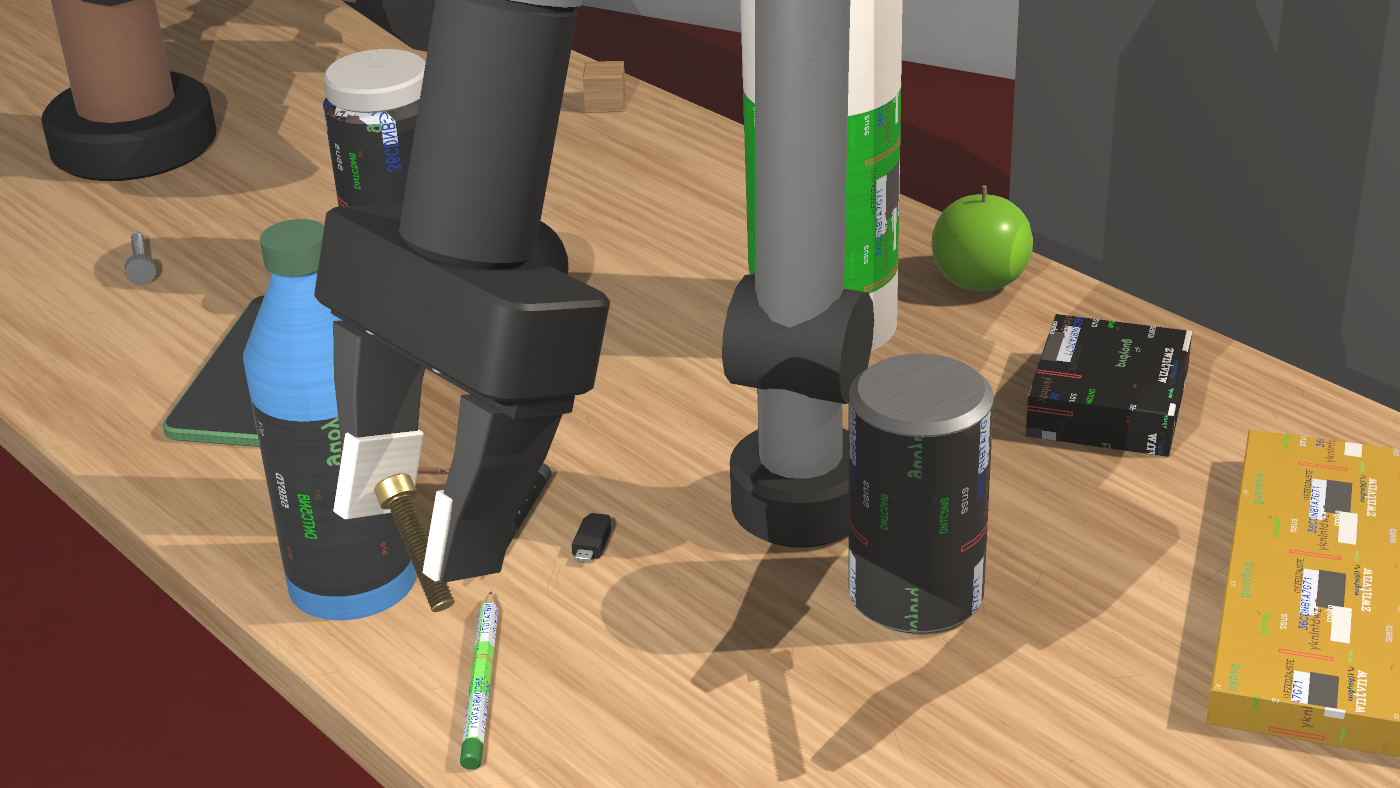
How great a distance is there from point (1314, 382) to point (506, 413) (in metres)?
0.679

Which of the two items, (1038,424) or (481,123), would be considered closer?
(481,123)

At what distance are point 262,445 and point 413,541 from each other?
13.30 inches

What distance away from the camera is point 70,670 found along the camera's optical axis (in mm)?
2342

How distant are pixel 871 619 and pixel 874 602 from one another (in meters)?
0.012

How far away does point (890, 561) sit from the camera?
0.934 m

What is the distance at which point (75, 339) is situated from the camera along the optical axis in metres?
1.219

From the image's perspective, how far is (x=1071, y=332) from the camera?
112.8 cm

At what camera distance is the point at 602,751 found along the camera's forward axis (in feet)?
2.952

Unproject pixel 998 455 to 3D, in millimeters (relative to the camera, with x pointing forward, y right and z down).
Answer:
(1079, 161, 33)

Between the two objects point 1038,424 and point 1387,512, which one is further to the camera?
point 1038,424

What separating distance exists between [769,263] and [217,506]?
1.102ft

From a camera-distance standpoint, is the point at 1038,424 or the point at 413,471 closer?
the point at 413,471

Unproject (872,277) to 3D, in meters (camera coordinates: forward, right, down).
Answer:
(1.144, 0.099, -0.067)

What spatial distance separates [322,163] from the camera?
140.6cm

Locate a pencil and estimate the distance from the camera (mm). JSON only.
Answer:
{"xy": [479, 685], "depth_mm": 927}

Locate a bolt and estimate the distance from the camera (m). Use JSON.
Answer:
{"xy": [412, 533], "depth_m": 0.630}

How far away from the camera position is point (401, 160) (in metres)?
1.191

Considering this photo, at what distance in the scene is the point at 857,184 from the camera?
1.105 m
